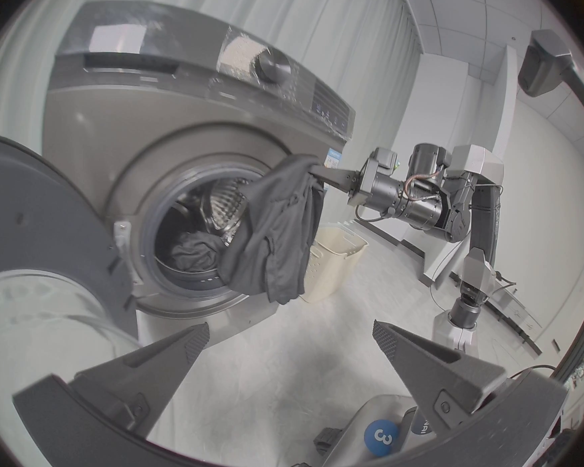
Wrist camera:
Prompt: Can you tell how far the surface at [383, 108] is from the camera?
A) 0.256 m B) 0.456 m C) 1.446 m D) 0.812 m
Response: C)

Prompt: Which is the closer of the two, the surface at [310, 176] or the surface at [380, 99]?
A) the surface at [310, 176] B) the surface at [380, 99]
Response: A)

Prompt: Distance of the surface at [278, 268] relative to the surface at [329, 262]?
A) 0.874 m B) 0.517 m
Response: B)

Prompt: Need depth of the surface at [299, 377] from the camera.
A) 0.536 m B) 0.295 m C) 1.770 m D) 0.974 m
Response: A)

Prompt: How far is the surface at [154, 322] from where the picture was taken?
A) 0.300 m B) 0.499 m C) 0.180 m D) 0.108 m
Response: A)

Prompt: Say the depth of the surface at [329, 262].
A) 0.426 m B) 0.756 m
Response: B)

Prompt: camera to the surface at [278, 268] distance pls
A) 0.279 m B) 0.163 m
Response: A)

Prompt: What's the 3D distance the surface at [154, 322] to the surface at [299, 377]?
A) 0.146 m B) 0.280 m C) 0.536 m
Response: C)

